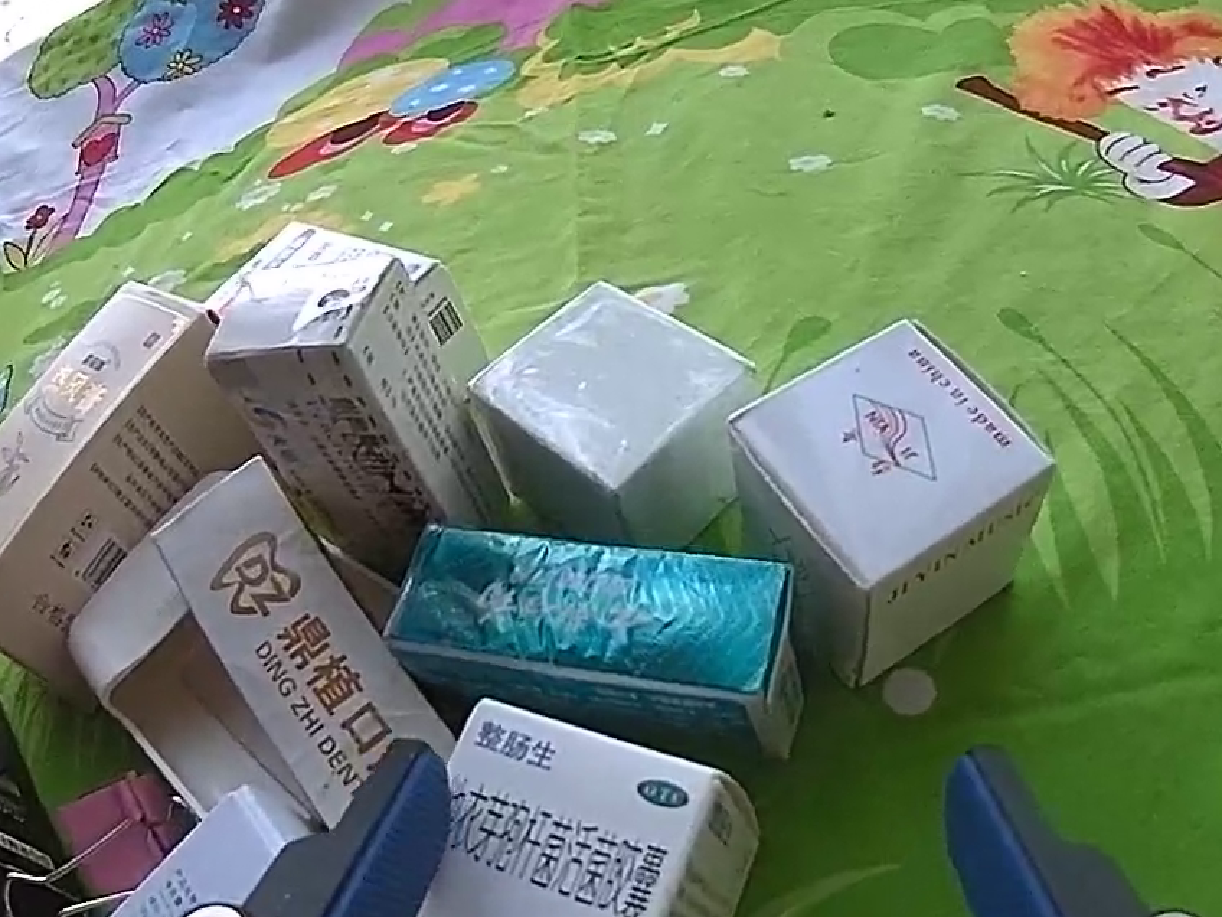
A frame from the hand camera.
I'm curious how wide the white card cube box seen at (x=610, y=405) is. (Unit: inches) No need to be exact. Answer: 2 inches.
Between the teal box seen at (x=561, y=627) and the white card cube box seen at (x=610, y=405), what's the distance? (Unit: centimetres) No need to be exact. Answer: 5 centimetres.
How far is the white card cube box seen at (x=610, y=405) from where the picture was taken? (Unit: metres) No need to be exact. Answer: 0.16 metres.
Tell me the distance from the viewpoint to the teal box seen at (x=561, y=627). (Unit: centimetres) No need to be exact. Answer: 14 centimetres.
